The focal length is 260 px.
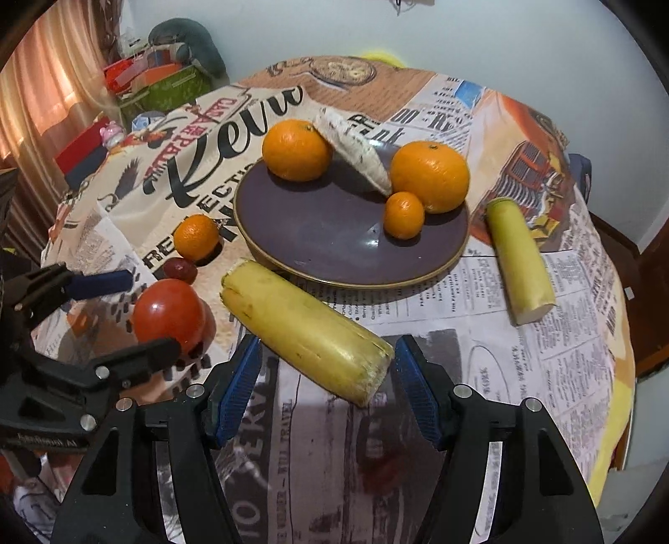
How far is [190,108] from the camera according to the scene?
1.040 ft

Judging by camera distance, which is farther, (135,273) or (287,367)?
(135,273)

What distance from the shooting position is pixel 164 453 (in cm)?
10.3

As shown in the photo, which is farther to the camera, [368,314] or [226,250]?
[226,250]

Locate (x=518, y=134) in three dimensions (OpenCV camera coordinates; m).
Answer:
(0.284, -0.212, 0.261)

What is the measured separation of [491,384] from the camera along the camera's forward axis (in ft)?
0.422

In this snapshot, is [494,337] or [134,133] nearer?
[494,337]

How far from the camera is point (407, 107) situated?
1.087 ft

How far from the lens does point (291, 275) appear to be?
173 mm

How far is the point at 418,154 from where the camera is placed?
0.170 metres

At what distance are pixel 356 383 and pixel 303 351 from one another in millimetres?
30

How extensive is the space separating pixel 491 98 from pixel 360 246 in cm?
43.2

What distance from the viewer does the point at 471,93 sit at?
32.6 centimetres

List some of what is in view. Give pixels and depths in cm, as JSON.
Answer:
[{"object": "small mandarin", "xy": [404, 215], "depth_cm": 16.6}, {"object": "pale wedge", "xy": [356, 150], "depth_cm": 17.9}, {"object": "dark plate", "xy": [335, 246], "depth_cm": 18.3}]

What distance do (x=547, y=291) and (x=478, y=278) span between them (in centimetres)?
5.7

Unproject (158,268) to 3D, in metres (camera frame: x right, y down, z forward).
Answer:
(-0.142, -0.008, 0.186)

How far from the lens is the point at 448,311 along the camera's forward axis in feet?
0.519

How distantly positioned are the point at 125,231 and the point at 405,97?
0.451 meters
